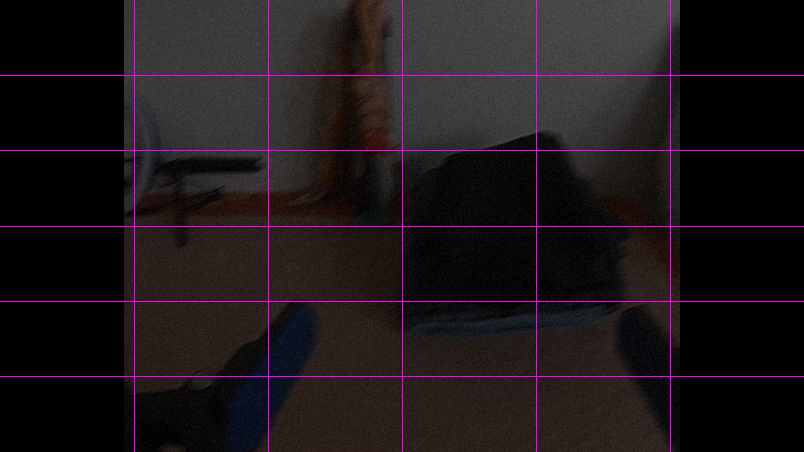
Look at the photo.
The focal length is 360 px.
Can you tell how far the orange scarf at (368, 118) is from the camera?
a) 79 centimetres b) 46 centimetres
b
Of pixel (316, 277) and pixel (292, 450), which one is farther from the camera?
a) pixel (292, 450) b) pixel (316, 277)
b
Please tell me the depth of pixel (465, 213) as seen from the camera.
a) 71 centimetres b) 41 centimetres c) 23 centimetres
b
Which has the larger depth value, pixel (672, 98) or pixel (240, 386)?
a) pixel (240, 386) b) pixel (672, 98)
b
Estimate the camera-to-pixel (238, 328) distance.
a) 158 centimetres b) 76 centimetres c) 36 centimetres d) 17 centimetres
c
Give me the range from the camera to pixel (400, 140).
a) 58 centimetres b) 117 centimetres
a
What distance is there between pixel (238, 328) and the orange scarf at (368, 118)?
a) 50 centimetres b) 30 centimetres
b
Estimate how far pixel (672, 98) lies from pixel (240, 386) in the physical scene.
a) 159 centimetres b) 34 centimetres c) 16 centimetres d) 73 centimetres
d
